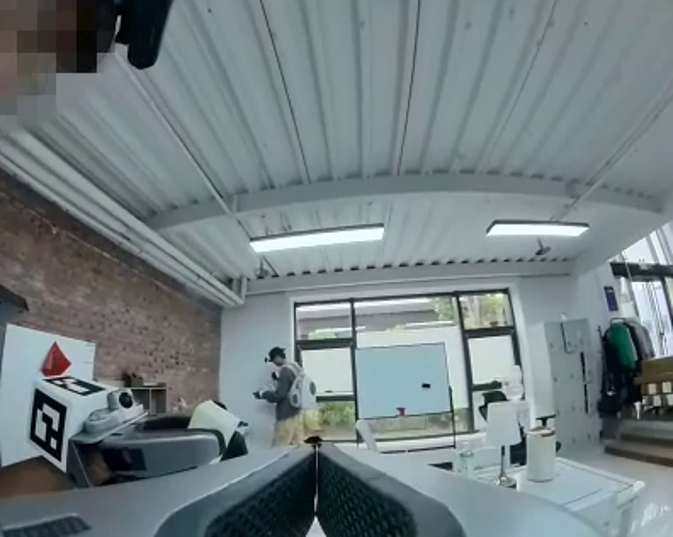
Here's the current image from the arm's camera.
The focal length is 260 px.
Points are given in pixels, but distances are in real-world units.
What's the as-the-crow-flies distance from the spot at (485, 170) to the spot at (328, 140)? 1.36m.
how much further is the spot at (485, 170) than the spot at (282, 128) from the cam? 0.41m.
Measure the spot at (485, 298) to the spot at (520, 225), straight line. 2.17m.
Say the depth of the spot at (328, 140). 1.78m.
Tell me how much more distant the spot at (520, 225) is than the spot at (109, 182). 0.43m.
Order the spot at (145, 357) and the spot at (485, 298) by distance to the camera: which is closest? The spot at (145, 357).
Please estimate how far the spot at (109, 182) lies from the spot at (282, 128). 1.56m.
